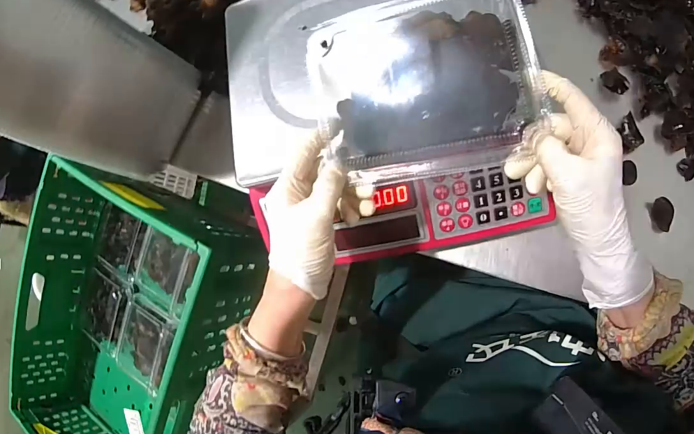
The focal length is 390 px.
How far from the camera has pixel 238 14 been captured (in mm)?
383

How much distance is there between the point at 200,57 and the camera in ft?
1.636

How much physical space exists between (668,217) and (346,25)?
0.400m

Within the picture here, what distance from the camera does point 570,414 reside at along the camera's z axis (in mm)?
175

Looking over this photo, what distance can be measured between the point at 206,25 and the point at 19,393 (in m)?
0.830

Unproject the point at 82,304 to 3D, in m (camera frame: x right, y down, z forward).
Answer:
(-0.542, 0.203, 0.668)

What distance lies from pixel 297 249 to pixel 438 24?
19.6cm

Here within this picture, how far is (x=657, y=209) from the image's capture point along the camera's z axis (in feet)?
1.104

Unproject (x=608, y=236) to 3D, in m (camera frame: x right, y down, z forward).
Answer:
(0.169, 0.018, 0.212)

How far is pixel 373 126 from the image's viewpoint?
0.294 meters

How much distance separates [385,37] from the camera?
0.268 meters

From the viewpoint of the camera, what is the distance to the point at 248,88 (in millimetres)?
370

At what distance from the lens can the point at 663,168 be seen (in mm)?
350

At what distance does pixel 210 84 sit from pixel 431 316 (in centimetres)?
42.5

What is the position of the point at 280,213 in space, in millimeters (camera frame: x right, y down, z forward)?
(-48, -3, 281)

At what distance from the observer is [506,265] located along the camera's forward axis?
394mm

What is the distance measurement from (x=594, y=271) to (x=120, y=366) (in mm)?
832
